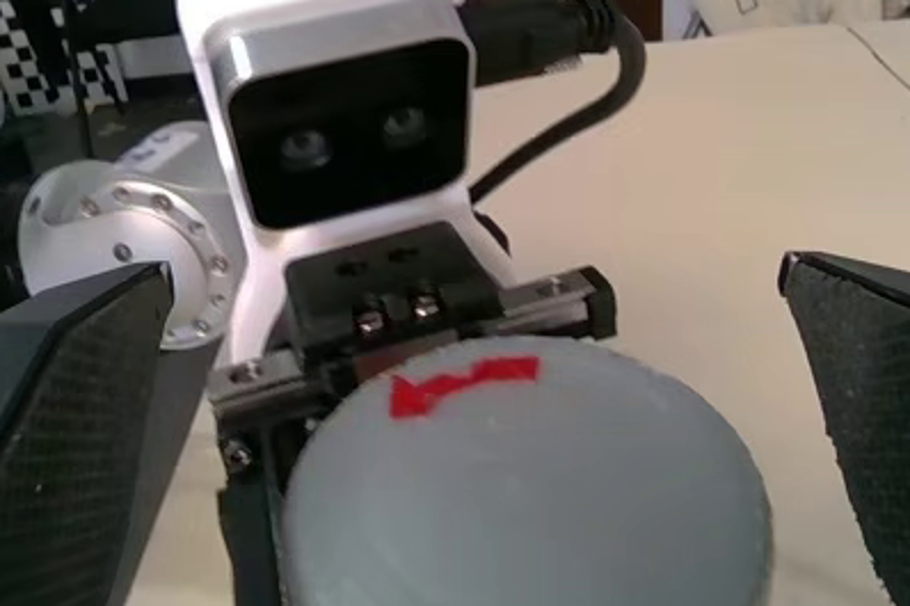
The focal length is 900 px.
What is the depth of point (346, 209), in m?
0.170
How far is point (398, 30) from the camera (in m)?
0.141
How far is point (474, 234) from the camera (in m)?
0.180
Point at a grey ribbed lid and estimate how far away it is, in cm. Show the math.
Pixel: (529, 563)
Edge pixels: (284, 548), (769, 548)
Apparent size = 769 - 284 = 485 px
Actual size: about 4.5 cm
Depth = focal length * actual size / apparent size = 900 * 4.5 / 485 = 8.4 cm
